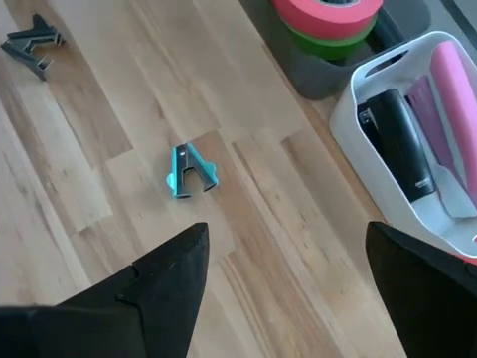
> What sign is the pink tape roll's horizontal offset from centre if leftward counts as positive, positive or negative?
negative
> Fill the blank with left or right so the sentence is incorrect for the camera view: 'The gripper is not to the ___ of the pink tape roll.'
left
